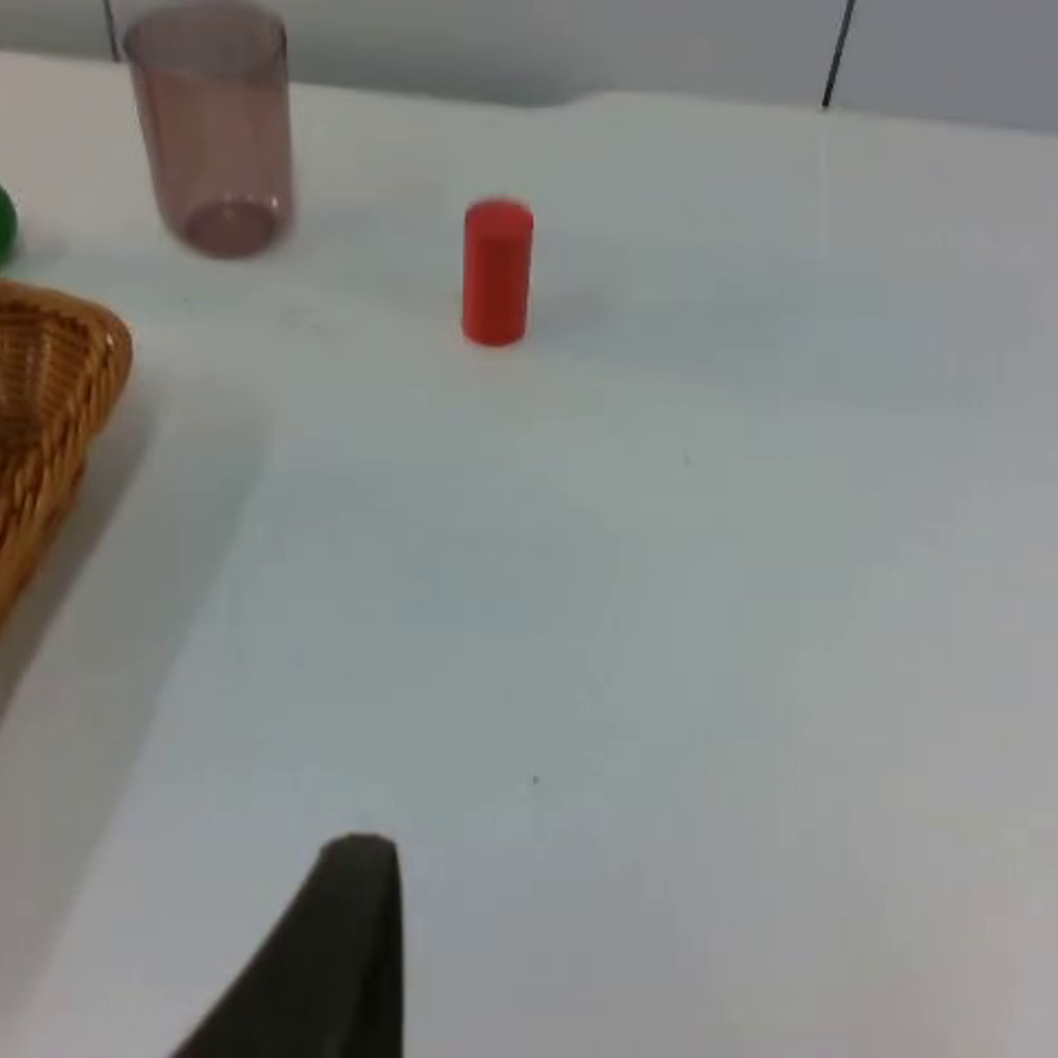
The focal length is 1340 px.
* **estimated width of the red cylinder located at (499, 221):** 1 in
